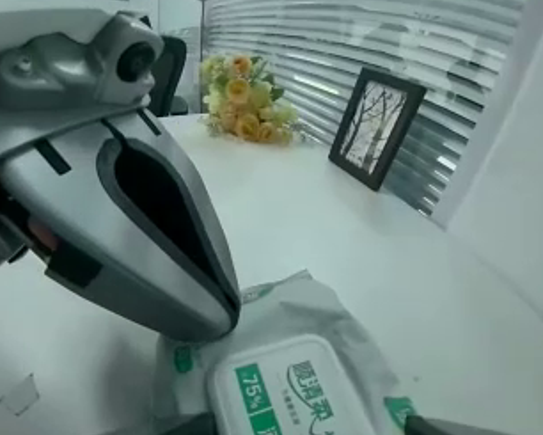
| measured depth of the spot at column 456, row 247 | 31 cm. |
| sensor-to-spot at column 437, row 338 distance | 18 cm. |
| the spot at column 387, row 247 behind the spot at column 103, row 276 (depth) | 20 cm. |
| the spot at column 520, row 418 z distance from camera | 12 cm. |
